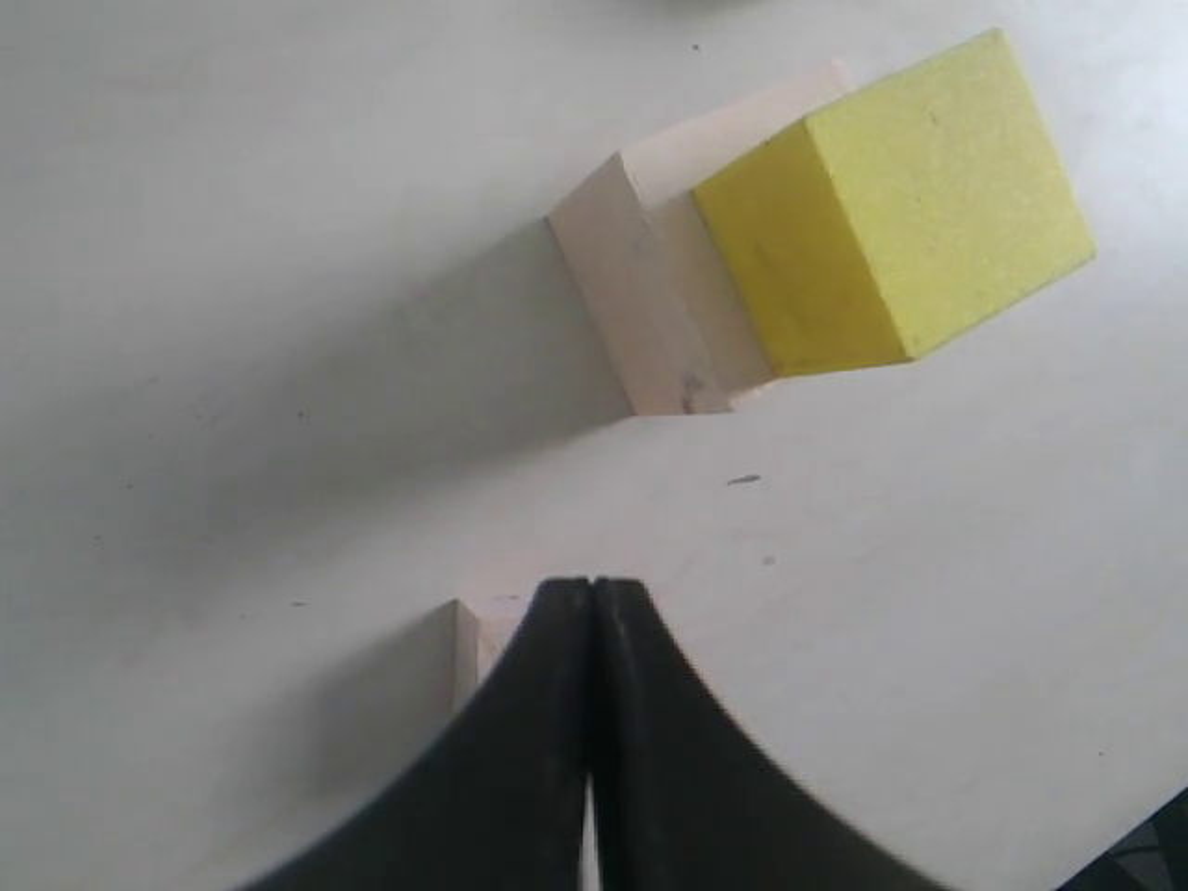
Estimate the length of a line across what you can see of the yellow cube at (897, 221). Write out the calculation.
Real span: about 5.8 cm
Opposite edges: (841, 99), (951, 336)
Span in the image = sqrt((951 - 841)^2 + (336 - 99)^2) = 261 px
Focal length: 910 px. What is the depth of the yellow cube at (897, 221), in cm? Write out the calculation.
Depth = focal length * real span / span in the image = 910 * 5.8 / 261 = 20.2 cm
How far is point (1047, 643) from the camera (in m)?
0.383
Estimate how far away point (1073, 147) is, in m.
0.396
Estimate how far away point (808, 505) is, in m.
0.352
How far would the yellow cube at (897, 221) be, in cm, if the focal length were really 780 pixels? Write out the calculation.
Depth = focal length * real span / span in the image = 780 * 5.8 / 261 = 17.3 cm
